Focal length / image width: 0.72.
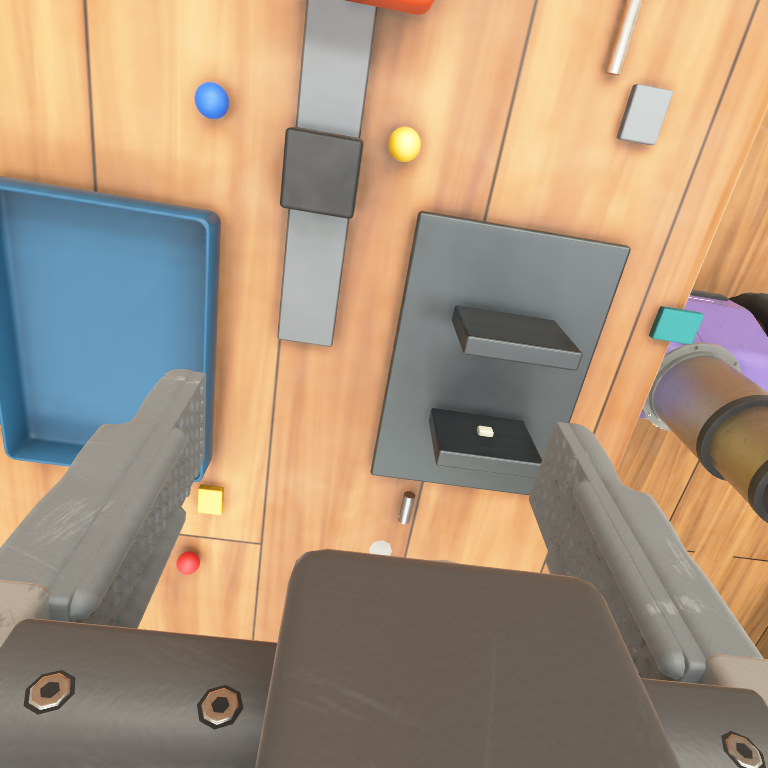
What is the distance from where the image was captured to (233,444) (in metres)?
0.495

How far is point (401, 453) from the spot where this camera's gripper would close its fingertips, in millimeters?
332

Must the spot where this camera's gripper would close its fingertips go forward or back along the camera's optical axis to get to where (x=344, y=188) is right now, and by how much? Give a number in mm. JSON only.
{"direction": "forward", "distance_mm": 212}

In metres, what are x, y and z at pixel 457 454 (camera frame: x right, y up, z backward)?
(0.054, -0.051, -0.408)

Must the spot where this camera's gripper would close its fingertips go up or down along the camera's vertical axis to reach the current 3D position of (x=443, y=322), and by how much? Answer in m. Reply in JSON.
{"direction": "up", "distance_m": 0.063}

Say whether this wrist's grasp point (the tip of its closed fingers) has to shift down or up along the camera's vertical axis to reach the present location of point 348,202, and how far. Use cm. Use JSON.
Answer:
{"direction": "up", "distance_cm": 13.6}

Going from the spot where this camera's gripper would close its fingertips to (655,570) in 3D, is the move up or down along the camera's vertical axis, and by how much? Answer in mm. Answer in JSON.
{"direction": "down", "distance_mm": 20}

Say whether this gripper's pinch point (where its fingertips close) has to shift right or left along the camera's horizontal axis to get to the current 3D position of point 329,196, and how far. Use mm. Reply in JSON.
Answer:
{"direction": "left", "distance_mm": 34}

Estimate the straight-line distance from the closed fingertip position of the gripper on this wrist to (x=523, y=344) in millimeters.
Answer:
237

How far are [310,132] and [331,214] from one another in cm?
5.2

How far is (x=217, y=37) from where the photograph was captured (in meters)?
0.361

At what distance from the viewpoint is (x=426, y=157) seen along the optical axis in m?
0.394

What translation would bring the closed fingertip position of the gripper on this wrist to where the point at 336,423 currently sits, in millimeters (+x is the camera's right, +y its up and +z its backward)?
(-40, -19, -330)

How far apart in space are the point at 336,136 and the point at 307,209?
1.94 inches

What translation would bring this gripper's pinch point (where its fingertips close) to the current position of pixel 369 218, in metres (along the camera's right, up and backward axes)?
(-0.009, 0.137, -0.254)

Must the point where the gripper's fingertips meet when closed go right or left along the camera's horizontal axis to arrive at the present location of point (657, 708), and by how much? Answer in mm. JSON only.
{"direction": "right", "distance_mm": 36}

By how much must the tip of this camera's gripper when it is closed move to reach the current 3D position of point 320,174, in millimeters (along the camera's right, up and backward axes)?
(-40, 152, -208)

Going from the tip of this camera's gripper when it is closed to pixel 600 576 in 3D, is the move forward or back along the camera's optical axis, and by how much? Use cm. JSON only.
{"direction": "back", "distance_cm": 3.7}

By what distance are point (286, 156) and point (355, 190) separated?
0.049m

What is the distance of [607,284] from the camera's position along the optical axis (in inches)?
16.62
